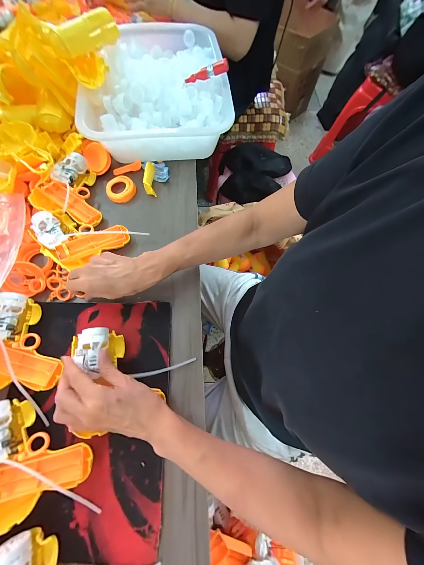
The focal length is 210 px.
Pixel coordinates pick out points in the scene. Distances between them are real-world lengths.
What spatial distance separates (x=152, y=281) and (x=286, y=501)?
0.298m

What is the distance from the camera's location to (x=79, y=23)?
402 millimetres

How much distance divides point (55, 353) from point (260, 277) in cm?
44.5

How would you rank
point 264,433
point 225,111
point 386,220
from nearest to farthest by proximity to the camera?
point 386,220, point 264,433, point 225,111

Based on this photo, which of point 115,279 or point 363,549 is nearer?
point 363,549

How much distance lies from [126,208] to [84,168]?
11.9 cm

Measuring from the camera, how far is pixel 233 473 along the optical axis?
23.0cm

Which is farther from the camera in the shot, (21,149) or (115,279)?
(21,149)

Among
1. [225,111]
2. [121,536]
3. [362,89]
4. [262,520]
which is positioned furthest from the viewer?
[362,89]

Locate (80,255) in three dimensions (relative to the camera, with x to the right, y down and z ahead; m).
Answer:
(-0.226, -0.047, 0.367)

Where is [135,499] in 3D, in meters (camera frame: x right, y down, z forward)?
(-0.098, 0.280, 0.274)

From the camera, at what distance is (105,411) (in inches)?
9.32

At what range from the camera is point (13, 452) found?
26.5 cm

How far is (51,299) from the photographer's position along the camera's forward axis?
1.184 ft

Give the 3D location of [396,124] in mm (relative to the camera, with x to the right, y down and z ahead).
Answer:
(147, -127, 170)

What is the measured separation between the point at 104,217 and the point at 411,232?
18.24 inches

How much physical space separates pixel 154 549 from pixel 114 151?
0.625m

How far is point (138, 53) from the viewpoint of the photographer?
532 mm

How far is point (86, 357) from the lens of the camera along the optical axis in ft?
0.976

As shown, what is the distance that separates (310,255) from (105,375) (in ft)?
0.930

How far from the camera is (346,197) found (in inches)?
7.75

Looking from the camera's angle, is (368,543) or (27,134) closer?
(368,543)

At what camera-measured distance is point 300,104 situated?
4.680ft
